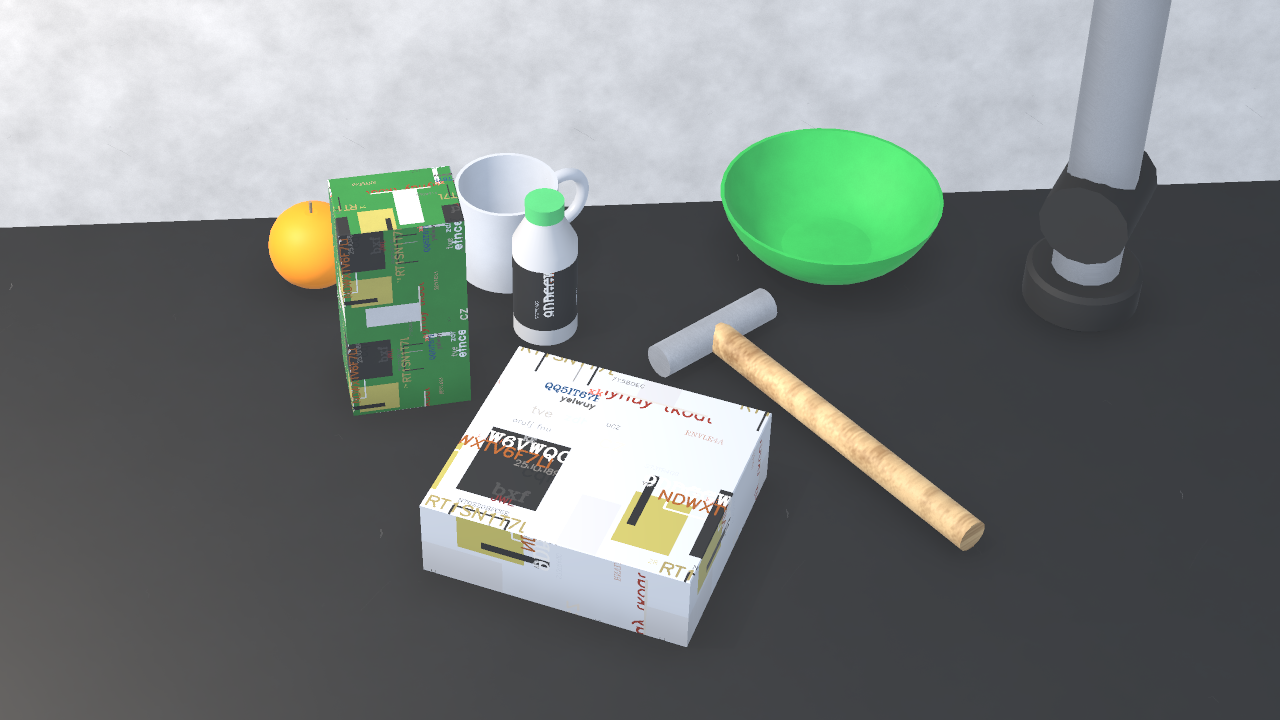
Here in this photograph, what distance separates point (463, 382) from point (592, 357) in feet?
0.37

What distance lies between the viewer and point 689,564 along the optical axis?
1.49m

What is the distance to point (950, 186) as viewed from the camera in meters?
2.34

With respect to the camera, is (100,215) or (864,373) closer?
(864,373)

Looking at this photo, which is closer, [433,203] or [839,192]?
[433,203]

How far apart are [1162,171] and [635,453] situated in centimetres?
99.2

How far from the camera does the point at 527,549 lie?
1.52m

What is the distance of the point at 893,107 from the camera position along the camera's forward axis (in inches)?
89.25

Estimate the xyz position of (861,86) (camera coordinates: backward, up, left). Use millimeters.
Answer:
(-2246, 273, -221)

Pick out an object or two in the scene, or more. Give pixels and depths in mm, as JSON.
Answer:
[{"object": "box", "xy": [597, 494], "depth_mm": 1540}]

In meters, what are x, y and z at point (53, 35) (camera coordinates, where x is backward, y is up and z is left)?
(-2.122, 0.306, 0.553)

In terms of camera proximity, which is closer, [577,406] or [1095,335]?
[577,406]

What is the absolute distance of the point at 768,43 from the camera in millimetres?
2201

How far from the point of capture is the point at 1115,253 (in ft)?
5.64

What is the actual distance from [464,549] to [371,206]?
0.834ft

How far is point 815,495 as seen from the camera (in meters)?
1.64

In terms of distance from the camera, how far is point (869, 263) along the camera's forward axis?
5.729 ft

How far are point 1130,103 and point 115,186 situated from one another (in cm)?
106.4
